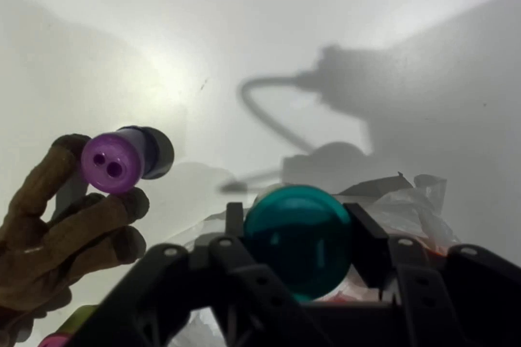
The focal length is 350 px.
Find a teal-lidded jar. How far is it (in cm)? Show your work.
Pixel: (297, 219)
Endpoints: (260, 195), (345, 276)
Size in pixels = √((345 − 260)² + (276 − 195)²) = 117 px
Real size ≈ 5.1 cm
Distance from the camera = focal length × real size / size in pixels = 350 × 5.1 / 117 = 15.3 cm
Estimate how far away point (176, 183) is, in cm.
32.1
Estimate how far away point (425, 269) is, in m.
0.10
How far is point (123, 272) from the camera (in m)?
0.35
